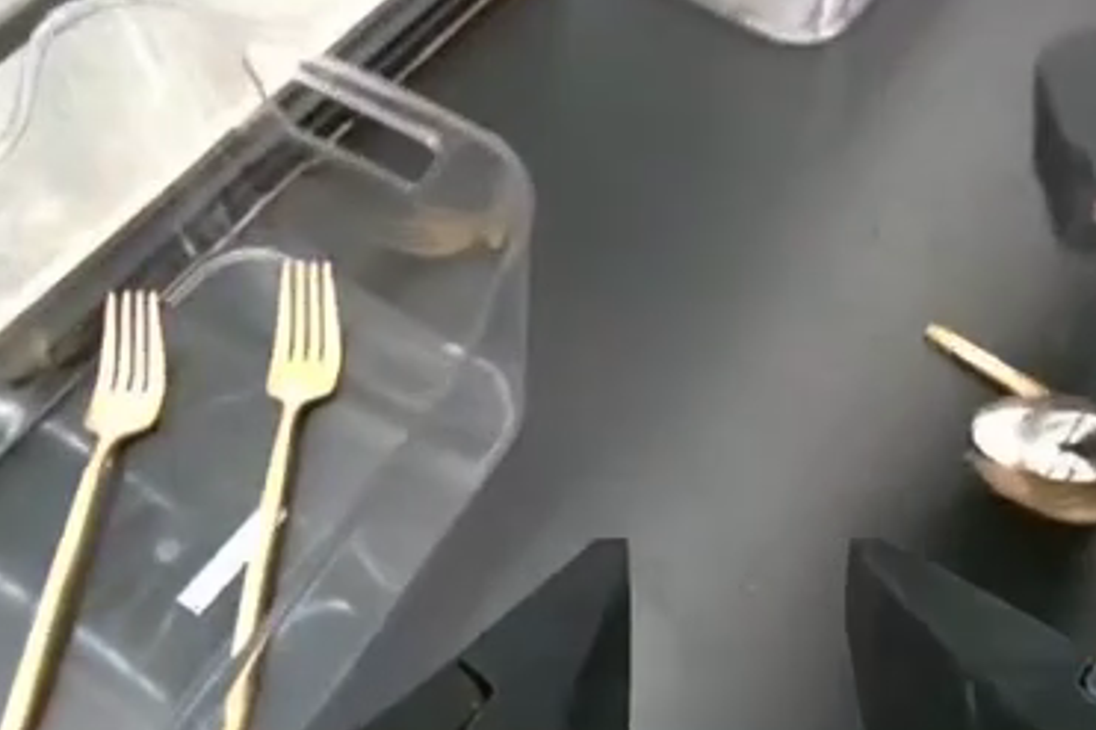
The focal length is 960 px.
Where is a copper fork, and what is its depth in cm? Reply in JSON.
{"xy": [128, 388], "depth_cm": 33.5}
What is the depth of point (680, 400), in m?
0.349
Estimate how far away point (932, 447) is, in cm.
34.2
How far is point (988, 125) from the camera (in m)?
0.421
